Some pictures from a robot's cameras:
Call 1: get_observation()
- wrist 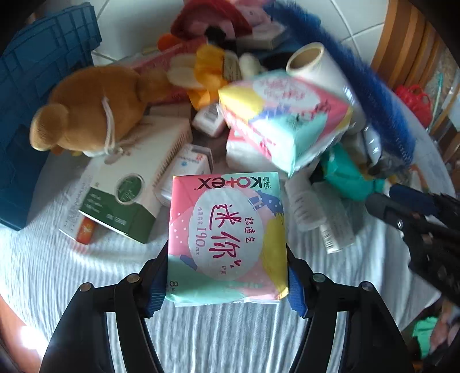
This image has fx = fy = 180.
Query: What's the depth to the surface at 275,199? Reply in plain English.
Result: The range from the camera to the surface at 275,199 is 10 cm.
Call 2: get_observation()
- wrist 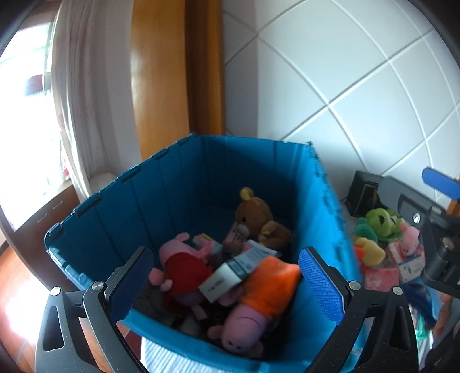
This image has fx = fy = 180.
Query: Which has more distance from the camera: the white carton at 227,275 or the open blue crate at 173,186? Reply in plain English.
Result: Between the open blue crate at 173,186 and the white carton at 227,275, the greater distance from the camera belongs to the open blue crate.
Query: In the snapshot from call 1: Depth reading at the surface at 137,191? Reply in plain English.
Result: The depth of the surface at 137,191 is 14 cm.
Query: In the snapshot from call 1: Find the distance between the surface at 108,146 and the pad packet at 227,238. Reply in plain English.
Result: The pad packet at 227,238 lies at a distance from the surface at 108,146 of about 14 cm.
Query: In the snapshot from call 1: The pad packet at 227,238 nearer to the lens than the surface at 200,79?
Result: yes
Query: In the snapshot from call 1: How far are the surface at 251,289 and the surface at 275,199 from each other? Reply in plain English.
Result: The surface at 251,289 and the surface at 275,199 are 5 cm apart.
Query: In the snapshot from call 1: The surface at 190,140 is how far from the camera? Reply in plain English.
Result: From the lens, the surface at 190,140 is about 19 cm away.
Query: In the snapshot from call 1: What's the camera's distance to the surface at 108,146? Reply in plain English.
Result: The depth of the surface at 108,146 is 14 cm.
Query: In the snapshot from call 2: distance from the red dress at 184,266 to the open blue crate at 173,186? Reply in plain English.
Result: The red dress at 184,266 and the open blue crate at 173,186 sit about 26 cm from each other.
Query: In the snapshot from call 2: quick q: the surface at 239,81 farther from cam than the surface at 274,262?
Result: yes
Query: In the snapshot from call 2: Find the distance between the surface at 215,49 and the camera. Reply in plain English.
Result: The camera is separated from the surface at 215,49 by 50 cm.
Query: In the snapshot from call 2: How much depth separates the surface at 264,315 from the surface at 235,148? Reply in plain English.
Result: The range offset of the surface at 235,148 beyond the surface at 264,315 is 37 cm.
